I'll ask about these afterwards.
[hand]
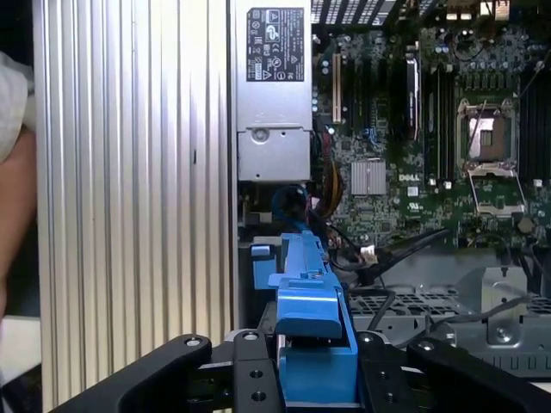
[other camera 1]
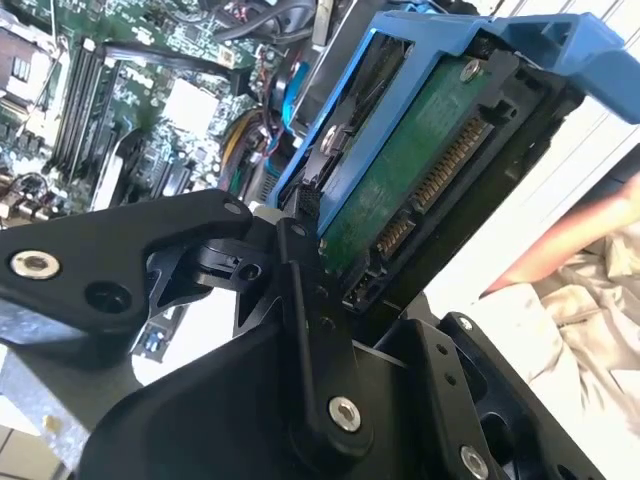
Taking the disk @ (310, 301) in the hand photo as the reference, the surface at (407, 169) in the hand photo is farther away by 33 cm.
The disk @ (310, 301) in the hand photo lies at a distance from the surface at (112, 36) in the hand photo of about 50 cm.
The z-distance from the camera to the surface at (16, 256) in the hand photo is 58 cm.
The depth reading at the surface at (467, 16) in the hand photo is 41 cm.
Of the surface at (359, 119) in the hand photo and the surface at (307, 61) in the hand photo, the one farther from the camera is the surface at (359, 119) in the hand photo.
